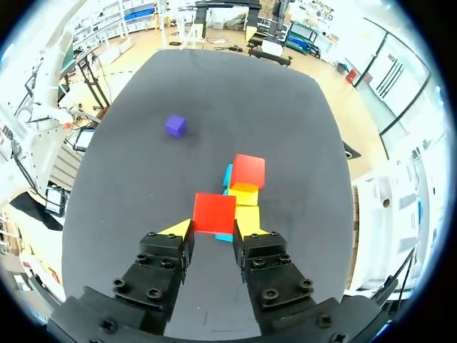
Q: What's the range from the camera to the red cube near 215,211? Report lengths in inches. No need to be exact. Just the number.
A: 4
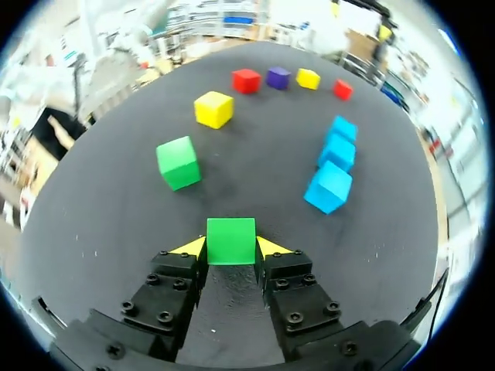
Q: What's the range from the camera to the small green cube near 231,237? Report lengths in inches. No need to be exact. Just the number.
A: 4
